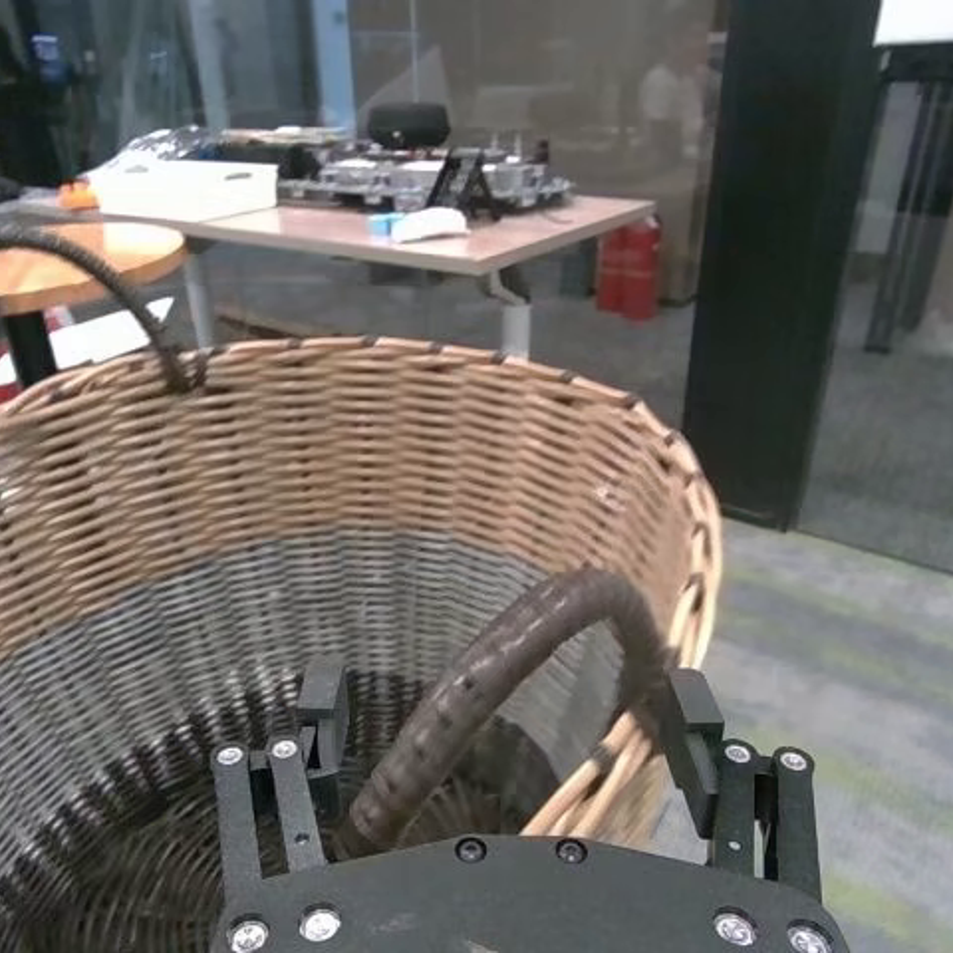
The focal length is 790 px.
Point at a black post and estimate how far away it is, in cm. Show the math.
Position in the image: (803, 68)
Opposite edges: (702, 249), (844, 265)
Apparent span = √((844 − 702)² + (265 − 249)²) = 143 px
Physical span ≈ 28.1 cm
Distance from the camera = focal length × physical span / apparent span = 790 × 28.1 / 143 = 155.2 cm
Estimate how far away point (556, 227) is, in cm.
141.7
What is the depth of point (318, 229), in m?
1.47
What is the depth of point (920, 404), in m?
1.58
